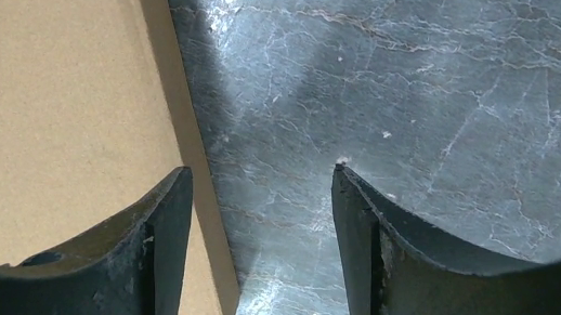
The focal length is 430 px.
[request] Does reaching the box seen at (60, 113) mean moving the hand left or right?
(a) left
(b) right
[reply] (a)
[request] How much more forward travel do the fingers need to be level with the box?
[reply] 0.020 m.
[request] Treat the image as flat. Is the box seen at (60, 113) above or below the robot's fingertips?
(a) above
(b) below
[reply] (a)
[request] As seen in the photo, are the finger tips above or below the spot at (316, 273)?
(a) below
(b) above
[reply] (b)
